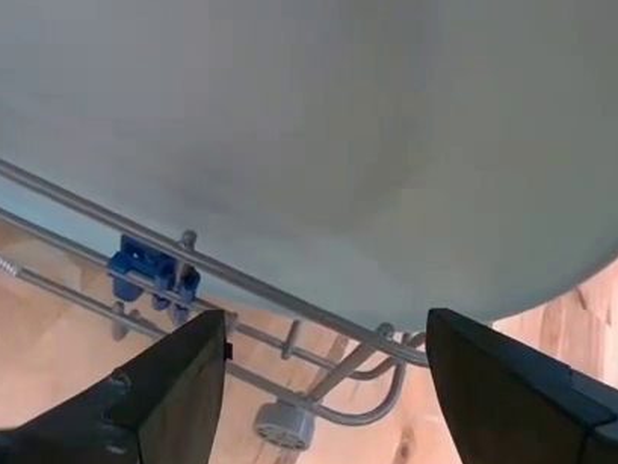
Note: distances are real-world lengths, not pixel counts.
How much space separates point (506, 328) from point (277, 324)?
0.162 meters

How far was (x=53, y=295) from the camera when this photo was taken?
0.228m

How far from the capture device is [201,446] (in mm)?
83

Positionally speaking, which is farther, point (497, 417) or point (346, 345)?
point (346, 345)

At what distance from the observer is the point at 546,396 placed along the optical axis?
0.068 metres

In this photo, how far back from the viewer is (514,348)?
85 mm

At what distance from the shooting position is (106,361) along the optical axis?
0.221 meters

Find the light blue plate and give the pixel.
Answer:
[296,123]

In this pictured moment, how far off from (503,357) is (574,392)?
0.013m

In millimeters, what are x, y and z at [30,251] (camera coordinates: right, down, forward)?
(-138, 10, 235)

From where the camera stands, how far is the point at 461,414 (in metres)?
0.091

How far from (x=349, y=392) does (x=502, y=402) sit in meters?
0.193

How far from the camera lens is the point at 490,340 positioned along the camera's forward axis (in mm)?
89

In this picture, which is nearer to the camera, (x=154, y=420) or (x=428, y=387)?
(x=154, y=420)

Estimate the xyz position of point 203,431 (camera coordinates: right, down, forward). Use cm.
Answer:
(-1.9, 3.5, 8.4)

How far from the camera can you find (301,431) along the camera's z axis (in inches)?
8.88

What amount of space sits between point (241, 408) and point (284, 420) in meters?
0.023

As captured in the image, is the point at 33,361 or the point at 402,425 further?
the point at 402,425
